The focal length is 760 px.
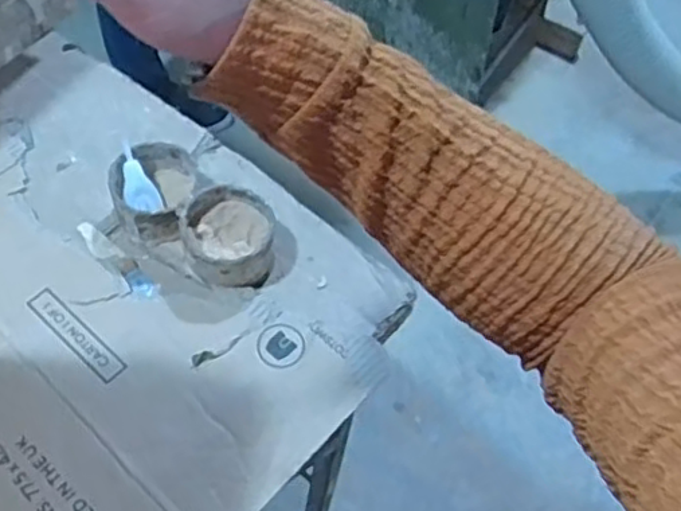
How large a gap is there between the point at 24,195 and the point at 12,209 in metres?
0.019

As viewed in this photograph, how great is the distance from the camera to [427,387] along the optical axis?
1.520m

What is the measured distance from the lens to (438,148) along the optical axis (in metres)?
0.316

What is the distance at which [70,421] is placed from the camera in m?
0.598

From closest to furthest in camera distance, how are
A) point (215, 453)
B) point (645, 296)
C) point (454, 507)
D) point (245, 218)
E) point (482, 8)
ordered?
point (645, 296), point (215, 453), point (245, 218), point (454, 507), point (482, 8)

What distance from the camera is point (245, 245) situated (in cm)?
68.2

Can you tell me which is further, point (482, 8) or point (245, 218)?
point (482, 8)

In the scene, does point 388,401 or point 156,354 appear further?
point 388,401

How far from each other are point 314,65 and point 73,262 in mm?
460

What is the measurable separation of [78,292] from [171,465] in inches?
7.07

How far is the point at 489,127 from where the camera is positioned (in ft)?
1.078

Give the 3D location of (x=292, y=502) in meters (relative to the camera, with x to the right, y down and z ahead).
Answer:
(-0.088, 0.450, 1.391)

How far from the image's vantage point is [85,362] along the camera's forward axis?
2.056 feet

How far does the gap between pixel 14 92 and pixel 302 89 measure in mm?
603

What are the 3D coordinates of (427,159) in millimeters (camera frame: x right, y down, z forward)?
(36, -39, 316)

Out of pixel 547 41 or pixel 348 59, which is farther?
pixel 547 41

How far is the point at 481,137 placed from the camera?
0.325 m

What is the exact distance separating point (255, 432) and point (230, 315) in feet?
0.342

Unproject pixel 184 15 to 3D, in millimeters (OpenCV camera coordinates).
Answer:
(-55, -85, 267)

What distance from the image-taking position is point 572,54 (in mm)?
2024

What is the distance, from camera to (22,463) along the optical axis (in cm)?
57.8

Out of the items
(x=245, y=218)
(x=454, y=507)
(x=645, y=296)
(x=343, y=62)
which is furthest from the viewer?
(x=454, y=507)

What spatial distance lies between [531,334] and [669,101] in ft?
4.585
